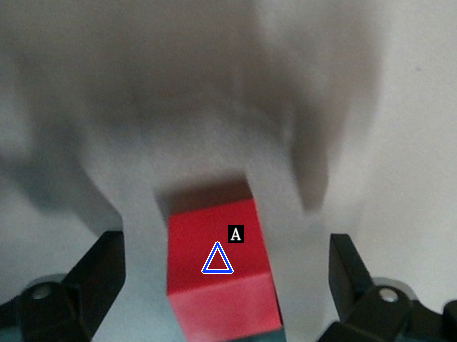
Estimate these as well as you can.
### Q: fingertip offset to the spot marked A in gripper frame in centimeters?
left by 0.1 cm, up by 1.8 cm and back by 3.5 cm

